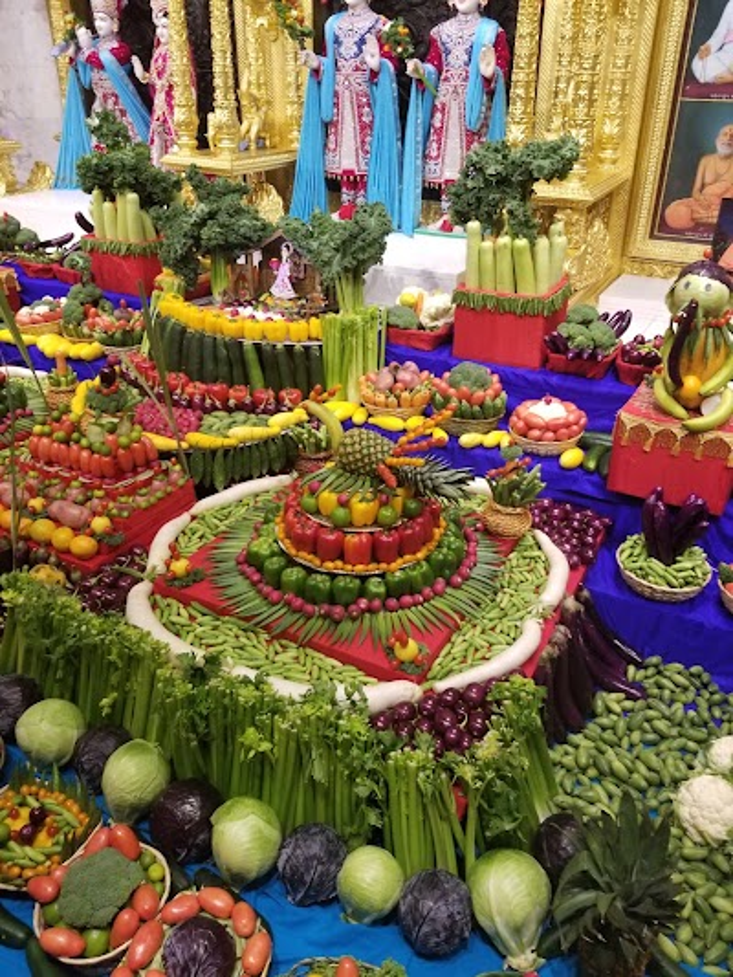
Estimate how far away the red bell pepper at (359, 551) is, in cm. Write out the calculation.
Edges: (357, 532), (357, 566)
Physical size ≈ 13.6 cm
Size in the image = 566 - 532 = 34 px
Focal length ≈ 830 px
Distance = focal length · physical size / size in the image = 830 · 13.6 / 34 = 332.0 cm
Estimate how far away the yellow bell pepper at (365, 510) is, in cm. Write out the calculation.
Edges: (367, 492), (367, 526)
Physical size ≈ 13.6 cm
Size in the image = 526 - 492 = 34 px
Distance = focal length · physical size / size in the image = 830 · 13.6 / 34 = 332.0 cm
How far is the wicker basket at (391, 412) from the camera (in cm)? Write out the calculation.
Edges: (366, 410), (423, 412)
Physical size ≈ 34.2 cm
Size in the image = √((423 - 366)² + (412 - 410)²) = 57 px
Distance = focal length · physical size / size in the image = 830 · 34.2 / 57 = 498.0 cm
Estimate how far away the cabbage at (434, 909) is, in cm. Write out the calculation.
Edges: (434, 868), (434, 959)
Physical size ≈ 26.6 cm
Size in the image = 959 - 868 = 91 px
Distance = focal length · physical size / size in the image = 830 · 26.6 / 91 = 242.6 cm
